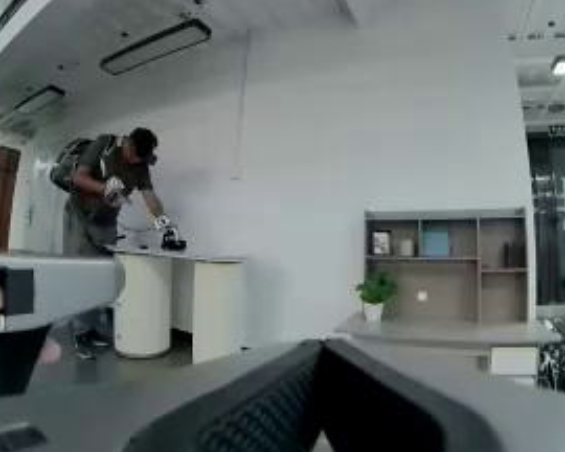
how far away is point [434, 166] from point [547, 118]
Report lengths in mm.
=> Approximately 2722 mm.
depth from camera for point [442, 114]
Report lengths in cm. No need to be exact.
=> Its depth is about 166 cm.
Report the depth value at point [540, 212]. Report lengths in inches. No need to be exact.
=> Depth: 129 in.
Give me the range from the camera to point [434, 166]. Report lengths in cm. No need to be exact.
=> Roughly 168 cm.
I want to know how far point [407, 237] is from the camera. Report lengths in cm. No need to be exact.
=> Looks like 172 cm.
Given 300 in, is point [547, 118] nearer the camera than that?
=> Yes.
